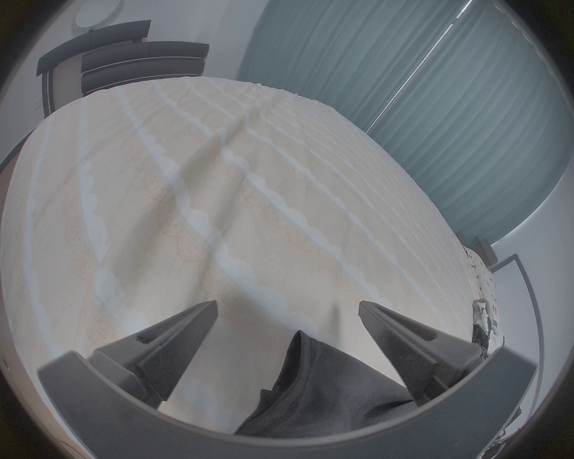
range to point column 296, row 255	13 centimetres
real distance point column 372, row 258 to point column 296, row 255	11 centimetres
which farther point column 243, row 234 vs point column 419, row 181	point column 419, row 181
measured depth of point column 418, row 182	108 centimetres
